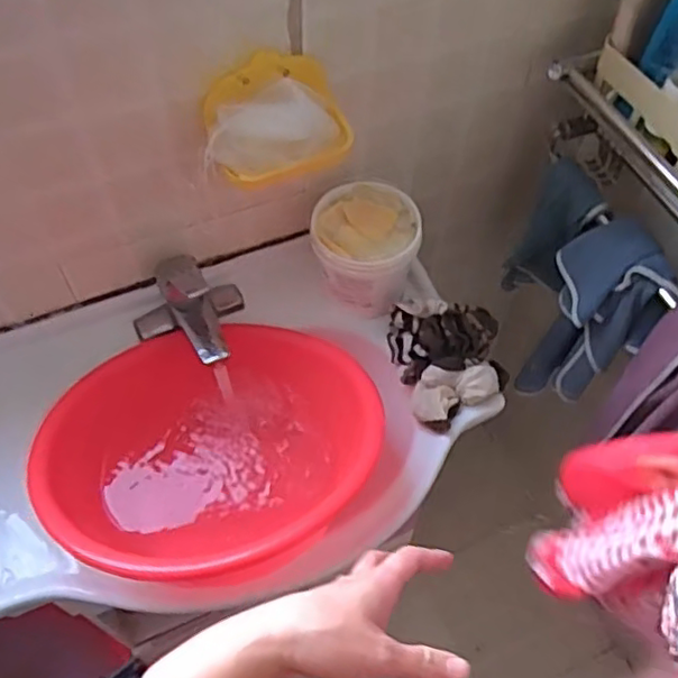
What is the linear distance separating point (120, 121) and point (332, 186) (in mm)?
269

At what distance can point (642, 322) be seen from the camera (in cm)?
82.1

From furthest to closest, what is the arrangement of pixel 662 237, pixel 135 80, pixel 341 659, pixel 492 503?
pixel 492 503
pixel 662 237
pixel 135 80
pixel 341 659

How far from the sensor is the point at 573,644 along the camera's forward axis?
1263 millimetres

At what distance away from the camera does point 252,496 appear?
76.4 centimetres

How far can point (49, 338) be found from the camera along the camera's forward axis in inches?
30.54

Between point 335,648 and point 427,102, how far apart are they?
0.62 meters

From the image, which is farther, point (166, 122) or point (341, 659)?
point (166, 122)

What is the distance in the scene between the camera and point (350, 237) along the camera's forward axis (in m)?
0.78

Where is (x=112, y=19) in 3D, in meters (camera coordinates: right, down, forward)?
(-0.188, -0.264, 0.589)

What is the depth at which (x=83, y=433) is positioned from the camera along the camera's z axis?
70.4 cm

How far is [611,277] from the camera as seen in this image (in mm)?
801

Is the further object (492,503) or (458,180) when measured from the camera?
(492,503)

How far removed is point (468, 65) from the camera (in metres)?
0.79

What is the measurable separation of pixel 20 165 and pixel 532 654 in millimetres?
1186

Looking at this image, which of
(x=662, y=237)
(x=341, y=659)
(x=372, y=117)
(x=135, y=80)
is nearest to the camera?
(x=341, y=659)

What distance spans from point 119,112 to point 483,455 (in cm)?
98.2

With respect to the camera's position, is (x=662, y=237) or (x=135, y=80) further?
(x=662, y=237)

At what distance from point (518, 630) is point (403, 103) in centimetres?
100.6

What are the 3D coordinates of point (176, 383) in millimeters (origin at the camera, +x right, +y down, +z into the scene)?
(-188, 53, 801)

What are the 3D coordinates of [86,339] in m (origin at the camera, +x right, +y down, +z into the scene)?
(-0.292, 0.002, 0.803)

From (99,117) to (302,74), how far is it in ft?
0.66

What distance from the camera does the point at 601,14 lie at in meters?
0.81
